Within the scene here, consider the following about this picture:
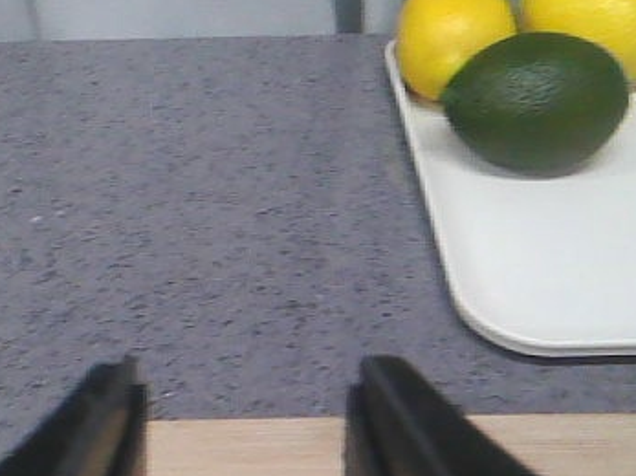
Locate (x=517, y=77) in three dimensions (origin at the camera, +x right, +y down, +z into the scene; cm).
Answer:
(9.2, -7.4, 42.5)

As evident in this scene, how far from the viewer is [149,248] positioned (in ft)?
1.336

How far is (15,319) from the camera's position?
36.8 centimetres

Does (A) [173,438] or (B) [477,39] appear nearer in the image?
(A) [173,438]

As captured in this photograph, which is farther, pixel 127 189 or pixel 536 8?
pixel 536 8

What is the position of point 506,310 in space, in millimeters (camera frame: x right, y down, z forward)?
(78, 30, 383)

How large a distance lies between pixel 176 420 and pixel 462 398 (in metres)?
0.108

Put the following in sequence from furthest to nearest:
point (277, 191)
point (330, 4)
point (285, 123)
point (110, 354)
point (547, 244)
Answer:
1. point (330, 4)
2. point (285, 123)
3. point (277, 191)
4. point (547, 244)
5. point (110, 354)

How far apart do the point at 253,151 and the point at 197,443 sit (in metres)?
0.204

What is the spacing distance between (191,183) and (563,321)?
0.187 metres

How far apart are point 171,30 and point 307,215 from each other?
0.203 m

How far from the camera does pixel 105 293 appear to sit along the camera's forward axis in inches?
15.06

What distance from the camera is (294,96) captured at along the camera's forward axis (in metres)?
0.518

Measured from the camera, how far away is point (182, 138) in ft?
1.571

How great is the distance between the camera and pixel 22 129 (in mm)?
481

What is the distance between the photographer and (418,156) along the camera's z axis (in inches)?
17.63

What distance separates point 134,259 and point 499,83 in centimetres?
18.8

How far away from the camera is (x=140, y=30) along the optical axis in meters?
0.565

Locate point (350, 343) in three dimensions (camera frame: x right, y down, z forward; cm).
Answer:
(1.3, 4.3, 36.7)

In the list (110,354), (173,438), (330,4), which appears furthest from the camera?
(330,4)

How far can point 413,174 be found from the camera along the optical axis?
461 millimetres

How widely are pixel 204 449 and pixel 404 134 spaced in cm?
24.1

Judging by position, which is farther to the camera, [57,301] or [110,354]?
[57,301]
